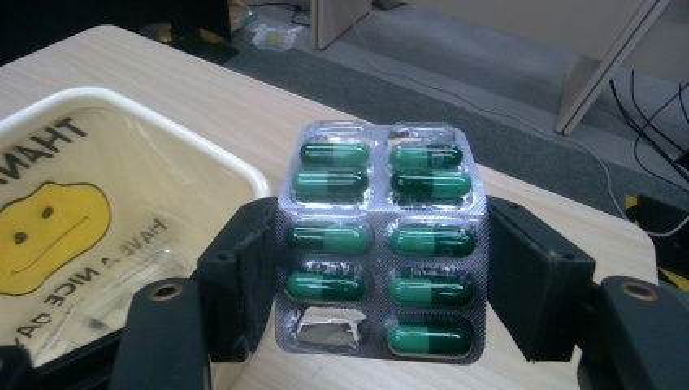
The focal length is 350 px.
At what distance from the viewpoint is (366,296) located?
8.9cm

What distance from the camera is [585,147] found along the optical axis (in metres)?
1.454

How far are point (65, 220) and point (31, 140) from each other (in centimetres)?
6.0

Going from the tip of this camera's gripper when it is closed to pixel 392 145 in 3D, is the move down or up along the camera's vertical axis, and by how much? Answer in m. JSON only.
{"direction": "up", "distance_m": 0.023}

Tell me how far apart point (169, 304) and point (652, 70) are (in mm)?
1689

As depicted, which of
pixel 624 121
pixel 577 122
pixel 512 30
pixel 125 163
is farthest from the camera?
pixel 624 121

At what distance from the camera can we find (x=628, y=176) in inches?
53.55

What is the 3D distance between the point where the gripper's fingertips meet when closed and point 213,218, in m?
0.169

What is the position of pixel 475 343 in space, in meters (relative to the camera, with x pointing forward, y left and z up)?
(0.087, -0.033, -0.037)

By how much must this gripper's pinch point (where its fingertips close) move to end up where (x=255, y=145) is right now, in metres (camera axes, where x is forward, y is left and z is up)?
(0.294, 0.109, 0.067)

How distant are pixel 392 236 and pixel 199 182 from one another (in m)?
0.171

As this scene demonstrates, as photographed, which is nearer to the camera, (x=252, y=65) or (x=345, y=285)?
(x=345, y=285)

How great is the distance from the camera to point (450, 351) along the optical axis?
3.33 inches

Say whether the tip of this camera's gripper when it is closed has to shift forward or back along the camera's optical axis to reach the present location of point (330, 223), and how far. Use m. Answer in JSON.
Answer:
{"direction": "back", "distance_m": 0.024}

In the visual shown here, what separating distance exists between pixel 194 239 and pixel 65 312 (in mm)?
103

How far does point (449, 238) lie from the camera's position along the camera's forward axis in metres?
0.085

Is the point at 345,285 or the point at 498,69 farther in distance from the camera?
the point at 498,69

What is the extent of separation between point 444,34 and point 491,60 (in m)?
0.313

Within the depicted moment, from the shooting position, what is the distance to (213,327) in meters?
0.070

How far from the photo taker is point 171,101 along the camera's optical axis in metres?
0.442

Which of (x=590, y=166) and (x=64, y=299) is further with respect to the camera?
(x=590, y=166)

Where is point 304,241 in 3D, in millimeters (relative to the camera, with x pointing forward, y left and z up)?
(88, 10, -11)

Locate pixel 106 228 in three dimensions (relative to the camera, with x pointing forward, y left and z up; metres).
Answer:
(0.265, 0.179, -0.024)

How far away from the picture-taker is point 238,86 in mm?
472

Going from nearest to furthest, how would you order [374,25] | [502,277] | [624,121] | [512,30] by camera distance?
[502,277], [512,30], [624,121], [374,25]

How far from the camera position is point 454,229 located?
8.6cm

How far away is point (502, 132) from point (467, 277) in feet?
5.089
